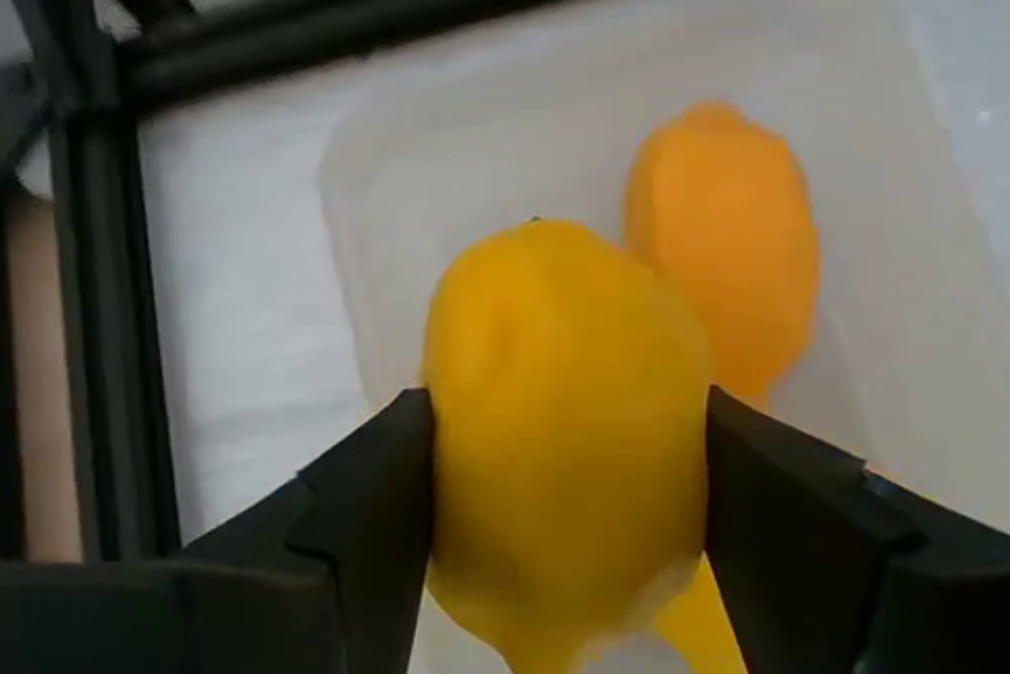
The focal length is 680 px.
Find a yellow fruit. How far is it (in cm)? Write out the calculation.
Pixel: (720, 223)
Edge pixels: (663, 126), (805, 344)
Size in the image = √((805 - 663)² + (344 - 126)²) = 260 px
Real size ≈ 6.3 cm
Distance = focal length × real size / size in the image = 680 × 6.3 / 260 = 16.5 cm
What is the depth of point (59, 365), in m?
0.226
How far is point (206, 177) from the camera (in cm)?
23.1
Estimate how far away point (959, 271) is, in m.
0.190
